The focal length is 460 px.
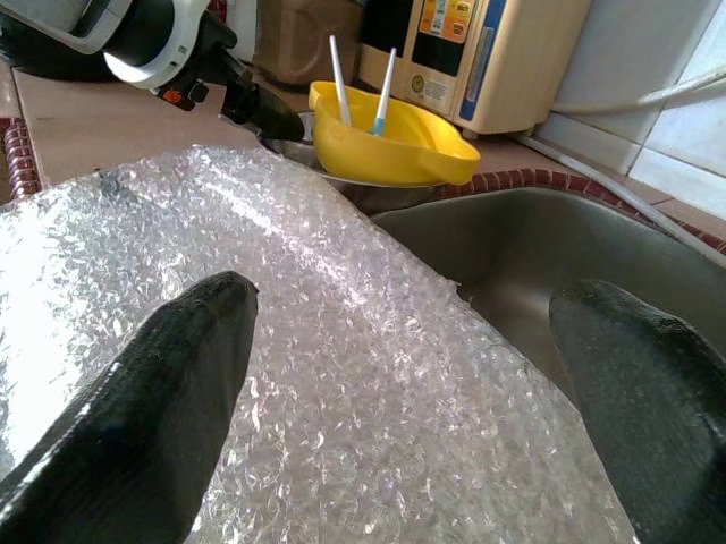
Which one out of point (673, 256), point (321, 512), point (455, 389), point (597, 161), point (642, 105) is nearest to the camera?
point (321, 512)

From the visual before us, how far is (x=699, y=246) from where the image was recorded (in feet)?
1.314

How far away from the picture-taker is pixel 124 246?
21.9 centimetres

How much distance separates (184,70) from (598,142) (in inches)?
18.49

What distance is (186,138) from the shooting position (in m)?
0.392

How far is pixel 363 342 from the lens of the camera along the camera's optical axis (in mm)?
184

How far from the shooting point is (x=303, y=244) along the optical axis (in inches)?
9.27

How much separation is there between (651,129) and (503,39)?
0.672ft

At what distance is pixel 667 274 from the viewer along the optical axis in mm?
423

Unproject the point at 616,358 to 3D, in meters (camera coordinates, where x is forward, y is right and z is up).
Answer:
(0.077, 0.044, -0.016)

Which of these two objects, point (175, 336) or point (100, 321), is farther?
point (100, 321)

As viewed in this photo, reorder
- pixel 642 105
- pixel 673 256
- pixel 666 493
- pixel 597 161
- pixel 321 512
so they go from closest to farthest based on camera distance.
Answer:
1. pixel 666 493
2. pixel 321 512
3. pixel 673 256
4. pixel 642 105
5. pixel 597 161

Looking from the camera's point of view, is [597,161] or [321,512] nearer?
[321,512]

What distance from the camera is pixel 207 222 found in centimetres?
24.2

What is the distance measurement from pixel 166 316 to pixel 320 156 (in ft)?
0.916

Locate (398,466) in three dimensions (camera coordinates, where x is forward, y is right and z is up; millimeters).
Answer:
(140, 12, -62)

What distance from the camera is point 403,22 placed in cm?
52.2

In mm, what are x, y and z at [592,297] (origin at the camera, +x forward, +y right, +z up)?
(87, 45, -6)

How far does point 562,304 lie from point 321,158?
0.875ft

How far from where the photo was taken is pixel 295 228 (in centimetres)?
24.7

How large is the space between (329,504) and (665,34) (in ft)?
1.856

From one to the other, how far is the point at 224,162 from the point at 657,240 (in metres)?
0.394

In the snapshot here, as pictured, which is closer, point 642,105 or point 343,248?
point 343,248
